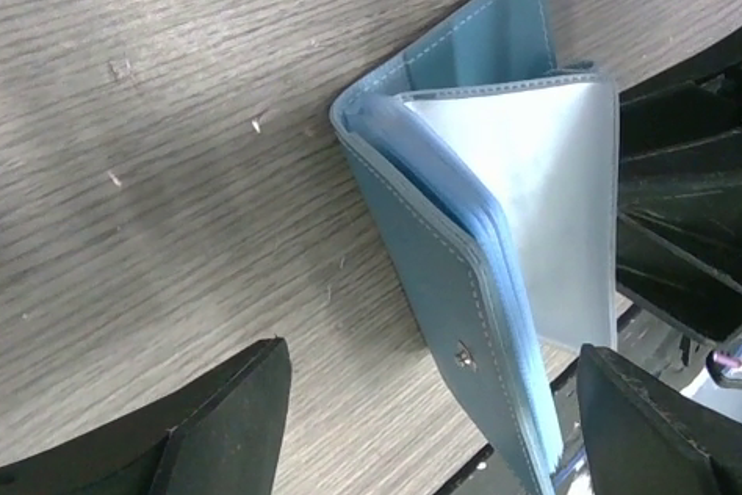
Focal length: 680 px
<question>hand lined up w/ the card holder near [468, 207] to within 0.02 m? Answer yes or no.</question>
<answer>No</answer>
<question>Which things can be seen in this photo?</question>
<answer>A blue wallet with plastic sleeves, a wood-grain surface, two black gripper fingers and a black object with folds or compartments at the right.</answer>
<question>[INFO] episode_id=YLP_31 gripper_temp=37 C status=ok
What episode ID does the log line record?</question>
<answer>YLP_31</answer>
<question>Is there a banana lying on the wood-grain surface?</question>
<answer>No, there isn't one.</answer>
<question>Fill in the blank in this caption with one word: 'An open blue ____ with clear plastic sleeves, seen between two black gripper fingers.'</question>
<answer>Wallet</answer>
